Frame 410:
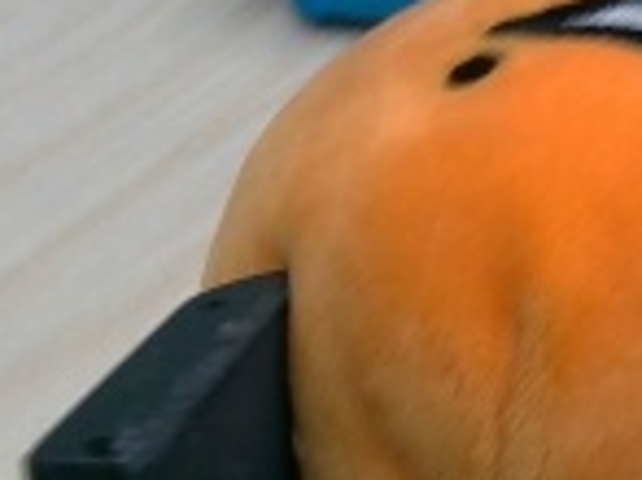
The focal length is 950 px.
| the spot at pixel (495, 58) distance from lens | 3.5 inches |
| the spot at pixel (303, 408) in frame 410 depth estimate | 3.4 inches |
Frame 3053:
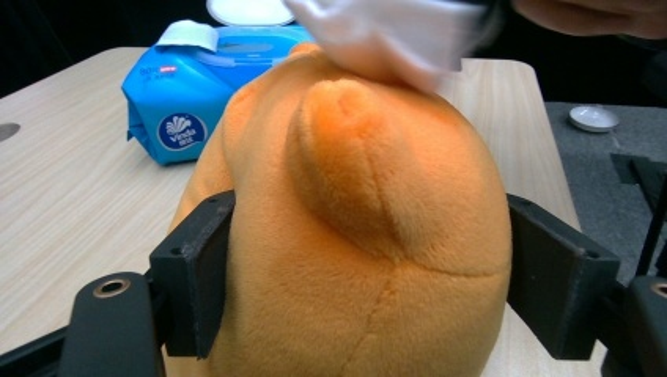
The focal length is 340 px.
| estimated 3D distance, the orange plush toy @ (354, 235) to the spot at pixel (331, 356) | 1.0 inches |
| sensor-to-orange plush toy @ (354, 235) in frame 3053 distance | 2.6 inches |
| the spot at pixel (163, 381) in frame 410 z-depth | 3.0 inches |
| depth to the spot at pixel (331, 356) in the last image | 2.6 inches |
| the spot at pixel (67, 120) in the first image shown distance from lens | 10.7 inches |
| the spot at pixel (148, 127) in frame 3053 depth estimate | 9.8 inches |
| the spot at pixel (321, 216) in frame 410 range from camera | 3.5 inches |
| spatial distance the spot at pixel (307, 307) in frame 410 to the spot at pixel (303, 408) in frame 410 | 0.3 inches |
